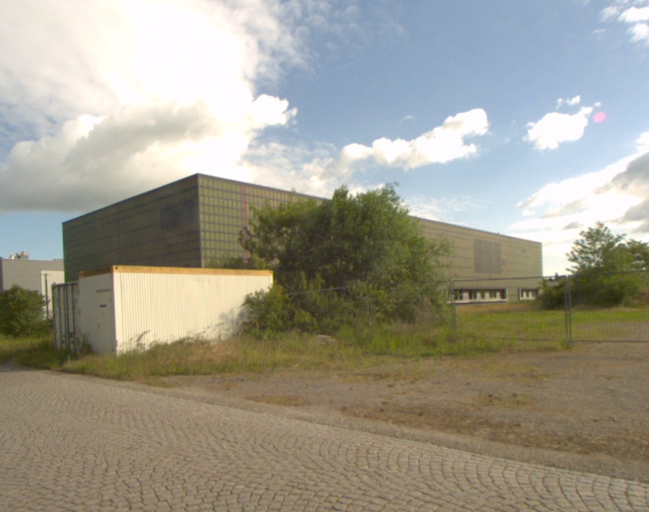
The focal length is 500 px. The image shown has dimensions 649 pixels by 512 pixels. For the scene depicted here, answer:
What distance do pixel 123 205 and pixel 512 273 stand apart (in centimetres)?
5443

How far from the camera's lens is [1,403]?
915 cm

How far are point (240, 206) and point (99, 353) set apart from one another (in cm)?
2230

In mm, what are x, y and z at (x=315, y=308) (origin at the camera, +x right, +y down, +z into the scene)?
(-380, 1964, 18340)

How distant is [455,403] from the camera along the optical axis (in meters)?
7.69

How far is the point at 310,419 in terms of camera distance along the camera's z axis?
6832mm

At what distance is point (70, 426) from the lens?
22.2ft

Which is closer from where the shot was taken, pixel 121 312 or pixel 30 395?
pixel 30 395

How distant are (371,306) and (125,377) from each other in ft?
38.1

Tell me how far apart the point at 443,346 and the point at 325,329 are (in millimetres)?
4973

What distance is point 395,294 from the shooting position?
23.6 meters

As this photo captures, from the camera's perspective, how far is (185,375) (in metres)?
11.2

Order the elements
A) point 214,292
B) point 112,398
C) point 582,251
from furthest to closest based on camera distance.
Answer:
point 582,251 > point 214,292 > point 112,398

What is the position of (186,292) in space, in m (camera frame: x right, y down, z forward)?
(-4.40, 1.16, 15.45)

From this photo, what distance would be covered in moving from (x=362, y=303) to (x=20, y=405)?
13.5m

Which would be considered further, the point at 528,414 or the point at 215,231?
the point at 215,231

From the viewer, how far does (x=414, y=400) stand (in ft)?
25.8

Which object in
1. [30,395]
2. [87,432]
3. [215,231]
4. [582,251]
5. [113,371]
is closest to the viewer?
[87,432]

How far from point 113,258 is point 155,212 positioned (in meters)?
7.52

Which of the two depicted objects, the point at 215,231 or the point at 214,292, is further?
the point at 215,231

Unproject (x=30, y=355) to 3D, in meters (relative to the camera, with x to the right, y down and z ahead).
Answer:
(-10.08, 3.41, 16.27)

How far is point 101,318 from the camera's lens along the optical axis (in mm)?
14168

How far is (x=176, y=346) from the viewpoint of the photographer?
14.9 m
